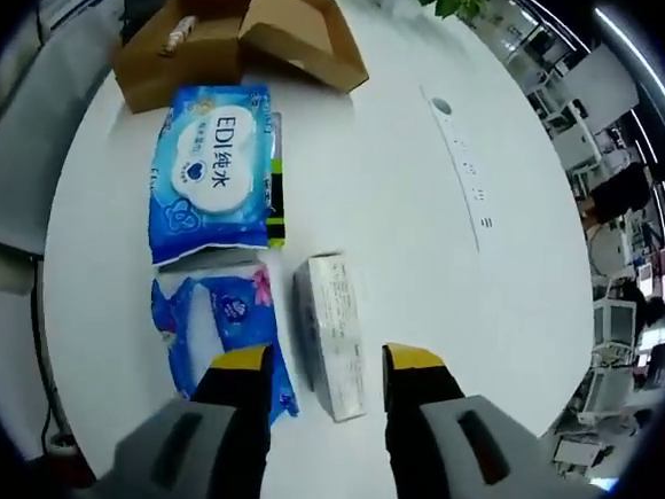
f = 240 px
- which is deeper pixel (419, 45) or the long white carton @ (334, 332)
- Pixel (419, 45)
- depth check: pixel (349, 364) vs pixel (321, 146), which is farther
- Pixel (321, 146)
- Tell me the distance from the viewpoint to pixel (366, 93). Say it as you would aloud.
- Eleven inches
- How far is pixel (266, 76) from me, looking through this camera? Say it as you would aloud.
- Ten inches
